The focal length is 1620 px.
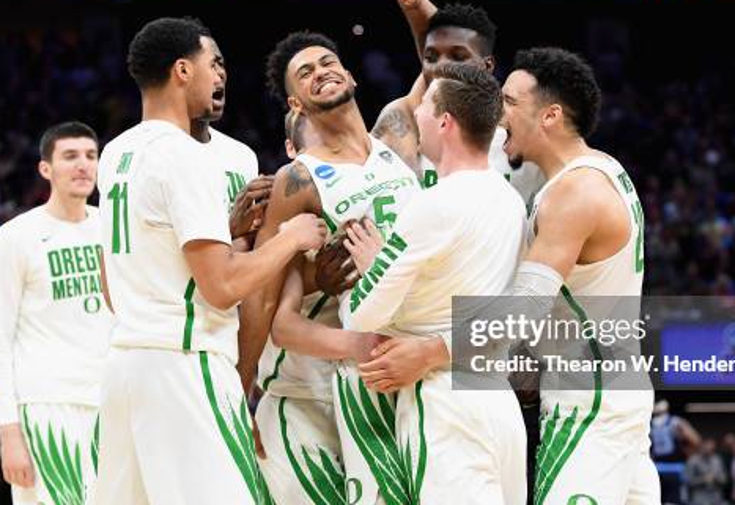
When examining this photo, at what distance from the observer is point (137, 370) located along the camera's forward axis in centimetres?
577

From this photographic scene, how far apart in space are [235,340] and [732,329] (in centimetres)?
794

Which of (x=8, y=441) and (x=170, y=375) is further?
(x=8, y=441)

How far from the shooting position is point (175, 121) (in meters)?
6.01

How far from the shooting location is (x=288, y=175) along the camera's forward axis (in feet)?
20.7

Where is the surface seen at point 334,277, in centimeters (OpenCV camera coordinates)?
(-13, 10, 619)

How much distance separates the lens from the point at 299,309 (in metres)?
6.28

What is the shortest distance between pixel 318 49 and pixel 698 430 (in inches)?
450

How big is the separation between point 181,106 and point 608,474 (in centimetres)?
208

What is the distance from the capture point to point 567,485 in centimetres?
592

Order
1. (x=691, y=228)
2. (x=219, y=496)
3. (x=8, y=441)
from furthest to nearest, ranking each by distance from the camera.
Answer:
(x=691, y=228), (x=8, y=441), (x=219, y=496)

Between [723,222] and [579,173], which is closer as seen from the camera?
[579,173]

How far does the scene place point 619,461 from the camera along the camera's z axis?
5.98 metres

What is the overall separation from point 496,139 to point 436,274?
1529 mm

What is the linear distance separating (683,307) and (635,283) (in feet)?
37.3

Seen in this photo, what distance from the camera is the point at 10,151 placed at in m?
21.7

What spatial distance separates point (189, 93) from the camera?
19.8 ft

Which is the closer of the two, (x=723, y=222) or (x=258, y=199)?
(x=258, y=199)

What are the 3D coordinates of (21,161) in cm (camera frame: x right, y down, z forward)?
(-458, -121, 2140)

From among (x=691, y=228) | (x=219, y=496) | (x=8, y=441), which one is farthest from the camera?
(x=691, y=228)

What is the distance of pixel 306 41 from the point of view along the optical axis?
22.9ft

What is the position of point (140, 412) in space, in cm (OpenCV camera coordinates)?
(-80, 57, 575)

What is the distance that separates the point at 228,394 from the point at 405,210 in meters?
0.91
